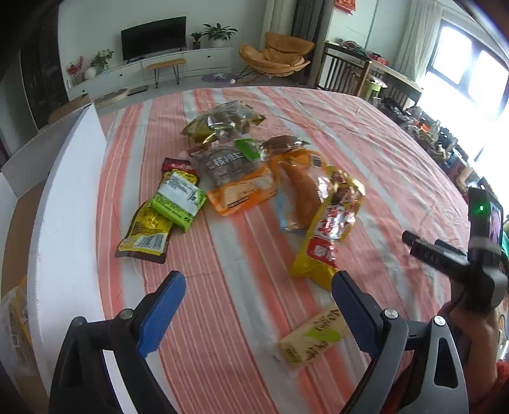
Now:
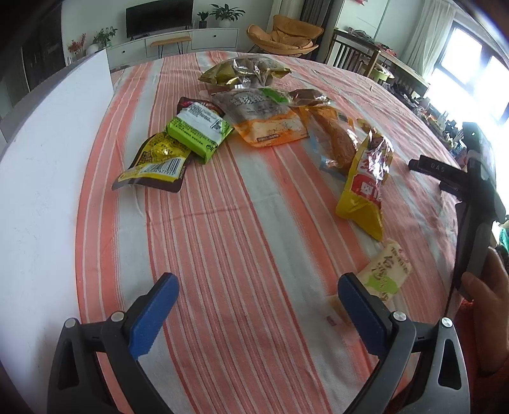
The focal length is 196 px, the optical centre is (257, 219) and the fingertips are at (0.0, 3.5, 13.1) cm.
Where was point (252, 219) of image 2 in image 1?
[221, 282]
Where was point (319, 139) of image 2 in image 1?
[286, 196]
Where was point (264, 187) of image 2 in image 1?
[232, 253]
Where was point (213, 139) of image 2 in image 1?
[190, 211]
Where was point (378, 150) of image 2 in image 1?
[341, 205]
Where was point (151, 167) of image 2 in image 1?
[142, 241]
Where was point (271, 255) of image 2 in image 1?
[235, 309]
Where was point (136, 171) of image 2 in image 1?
[132, 244]
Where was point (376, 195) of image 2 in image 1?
[328, 256]
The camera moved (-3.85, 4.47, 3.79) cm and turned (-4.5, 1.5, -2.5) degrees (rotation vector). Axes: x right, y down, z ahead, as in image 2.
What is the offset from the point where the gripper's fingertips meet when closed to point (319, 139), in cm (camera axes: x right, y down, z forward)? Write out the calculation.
Same point in image 1: (286, 196)
Lens distortion: too large to triangulate
Estimated depth ≈ 20.0 cm
Right of the camera ≈ 6.9 cm
Down from the camera ≈ -8.9 cm
From the fingertips = (right, down, depth) − fingertips = (6.9, -8.9, 20.0) − (0.0, 3.5, 13.1) = (6.9, -12.4, 6.9) cm
If I closed now, would that point be between the fingertips? no
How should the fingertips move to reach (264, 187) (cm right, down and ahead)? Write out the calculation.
Same point in image 1: (232, 253)
Lens distortion: small
Corrected for the turn = (232, 253) rotated by (4.5, -1.5, 2.5) degrees = (226, 236)
Disparity in y = 236 − 187 = 49 px
Pixels from centre = 236 − 219 = 17 px
Depth = (focal length × move down − pixels from centre × move ahead) ÷ disparity = (196 × 4.47 − 17 × 3.79) ÷ 49 = (876.12 − 64.43) ÷ 49 = 811.69 ÷ 49 = 16.6 cm
Right of the camera = (x − centre x) × depth ÷ focal length = (264 − 257) × 16.6 ÷ 196 = 0.6 cm
Down from the camera = (y − centre y) × depth ÷ focal length = (187 − 219) × 16.6 ÷ 196 = -2.7 cm
From the fingertips = (right, down, depth) − fingertips = (0.6, -2.7, 16.6) − (0.0, 3.5, 13.1) = (0.6, -6.2, 3.5) cm
If I closed now, would that point be between the fingertips? no
